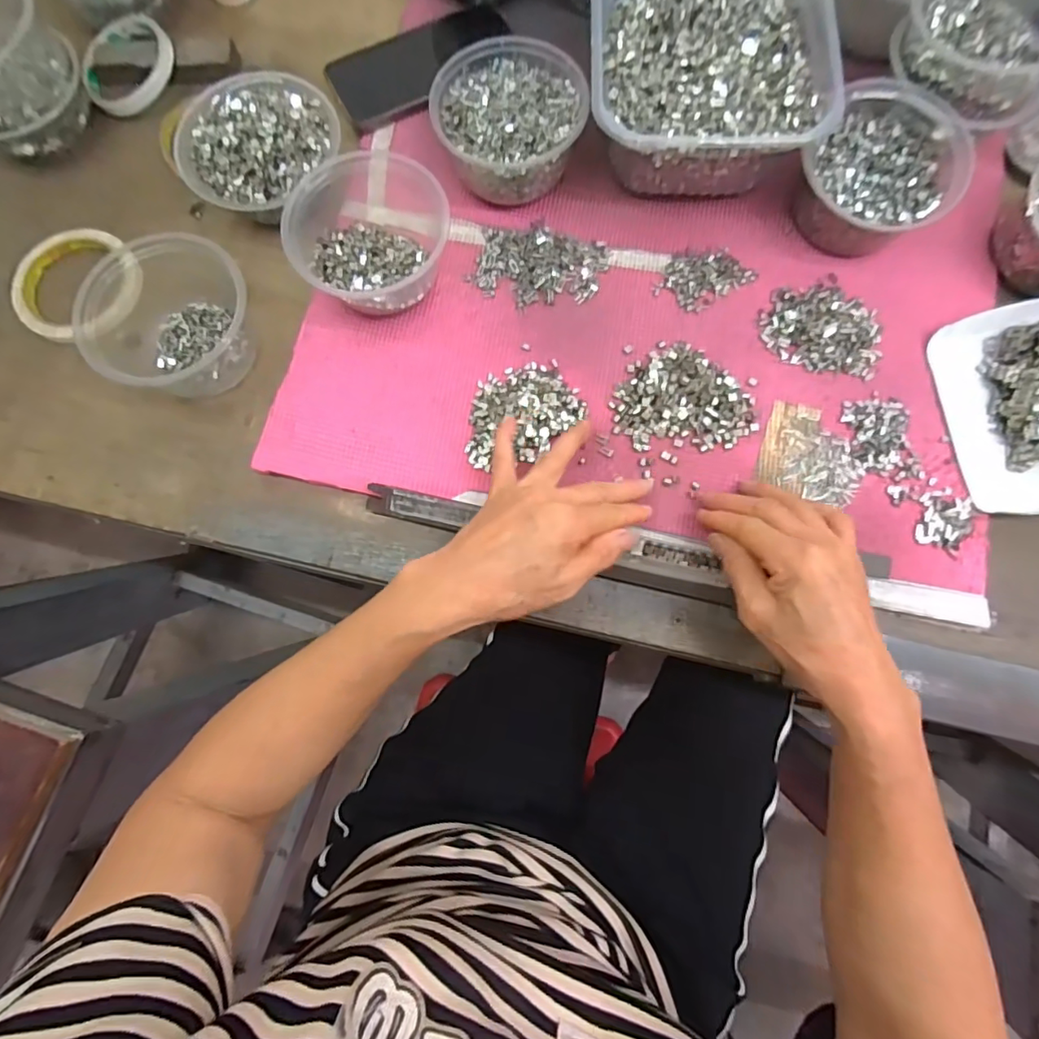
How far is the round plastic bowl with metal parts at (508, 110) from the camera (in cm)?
42.6
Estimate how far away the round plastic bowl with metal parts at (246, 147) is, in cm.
42.9
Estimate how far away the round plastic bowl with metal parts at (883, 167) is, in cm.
40.9
